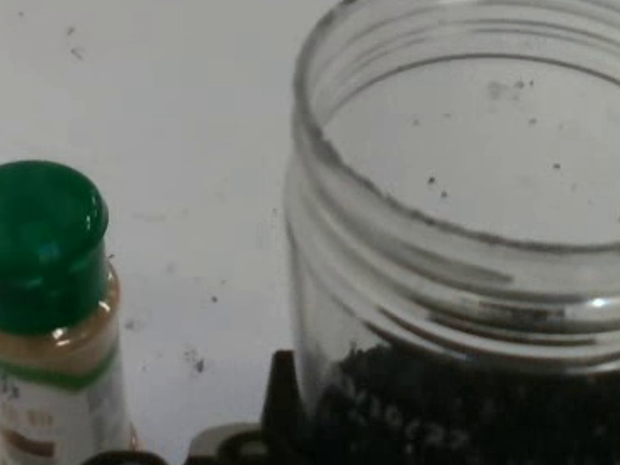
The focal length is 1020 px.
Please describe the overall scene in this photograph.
A large transparent jar holding dark, loose material stands on the right, and a small bottle with a green cap stands on the left. Both are on a pale surface scattered with small dark specks. Parts of a dark object are visible along the bottom edge.

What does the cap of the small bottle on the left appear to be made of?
Green plastic

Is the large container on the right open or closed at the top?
The large container on the right is open at the top.

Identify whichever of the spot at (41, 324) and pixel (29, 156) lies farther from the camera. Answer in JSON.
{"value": "pixel (29, 156)"}

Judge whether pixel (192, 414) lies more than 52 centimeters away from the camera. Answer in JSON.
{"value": false}

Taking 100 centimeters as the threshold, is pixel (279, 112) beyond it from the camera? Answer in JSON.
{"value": false}

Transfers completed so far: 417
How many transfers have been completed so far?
A total of 417 transfers have been completed so far.

